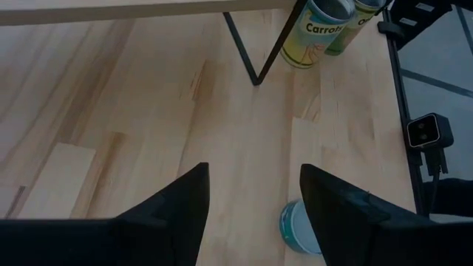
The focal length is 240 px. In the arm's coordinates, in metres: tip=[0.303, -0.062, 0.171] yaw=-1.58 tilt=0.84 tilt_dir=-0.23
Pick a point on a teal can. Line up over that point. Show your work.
Teal can: pixel (296, 230)
Going straight down, the gripper lands at: (208, 223)
Offset right in the image ≈ 0.091 m
Offset up in the image ≈ -0.008 m
Image right, in the arm's axes = (cos(yaw), sin(yaw)) = (cos(-1.58), sin(-1.58)) = (-0.009, -1.000)
Image up, in the arm's axes = (-sin(yaw), cos(yaw)) = (1.000, -0.009)
Move = offset right × image right + offset up × image up = 0.091 × (-0.009, -1.000) + (-0.008) × (1.000, -0.009) = (-0.009, -0.091) m
Goal = tip + move = (0.303, -0.062) + (-0.009, -0.091) = (0.294, -0.153) m
Length of the move = √((-0.009)² + (-0.091)²) = 0.091 m
Lined up to begin with (within 0.02 m)? 0.091 ≥ 0.02, so no
